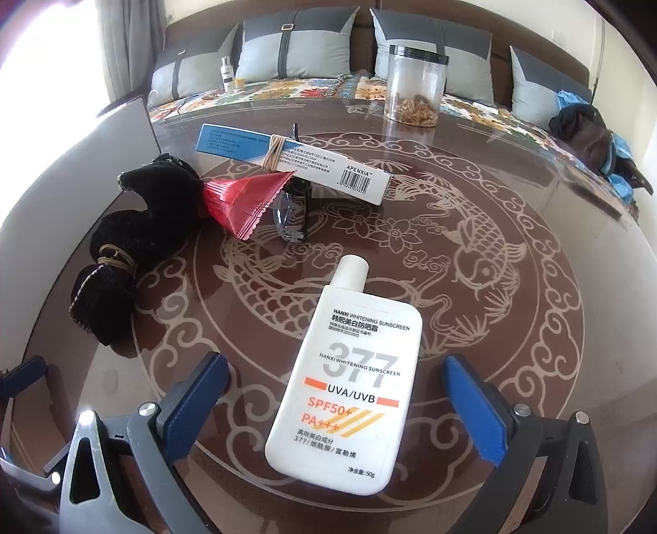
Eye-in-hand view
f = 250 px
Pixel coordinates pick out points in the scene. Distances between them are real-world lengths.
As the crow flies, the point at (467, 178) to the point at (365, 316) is twenty centimetres.
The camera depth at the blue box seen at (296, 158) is fourteen centimetres.
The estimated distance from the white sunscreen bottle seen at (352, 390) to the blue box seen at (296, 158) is thirteen centimetres.
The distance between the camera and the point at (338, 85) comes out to sixty-nine centimetres.
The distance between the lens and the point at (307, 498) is eight centimetres.
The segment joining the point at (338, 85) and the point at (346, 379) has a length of ninety-four centimetres.
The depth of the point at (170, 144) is twenty-nine centimetres.
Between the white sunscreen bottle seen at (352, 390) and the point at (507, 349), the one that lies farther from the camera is the point at (507, 349).
